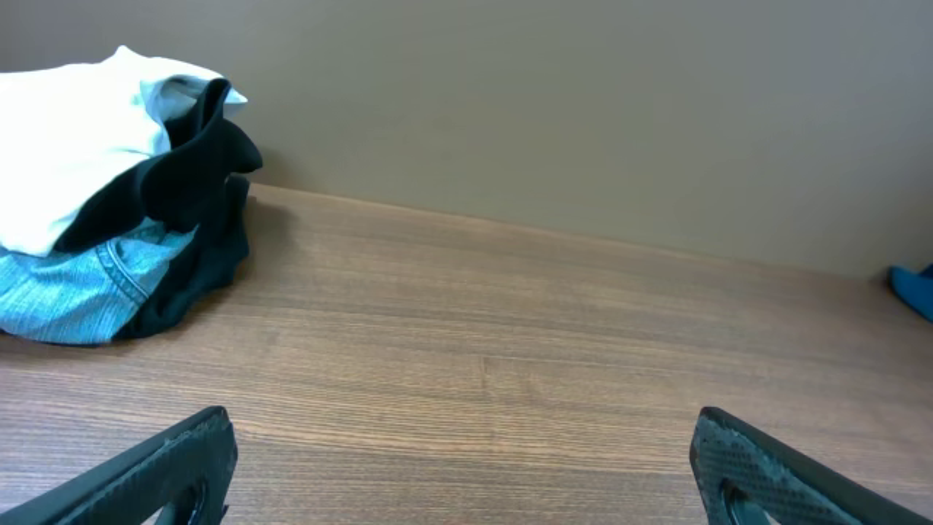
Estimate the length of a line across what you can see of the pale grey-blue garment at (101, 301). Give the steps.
Actual size ≈ 5.9 cm
Endpoints: (91, 249), (109, 338)
Size in the image = √((109 − 91)² + (338 − 249)²) = 91 px
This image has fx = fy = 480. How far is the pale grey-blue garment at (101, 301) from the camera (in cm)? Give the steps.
Depth = focal length × actual size / size in the image = 480 × 5.9 / 91 = 31.1 cm
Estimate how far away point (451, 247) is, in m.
0.548
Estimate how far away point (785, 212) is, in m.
0.663
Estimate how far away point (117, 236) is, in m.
0.326
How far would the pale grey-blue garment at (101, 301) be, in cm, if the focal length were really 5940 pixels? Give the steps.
Depth = focal length × actual size / size in the image = 5940 × 5.9 / 91 = 385.1 cm
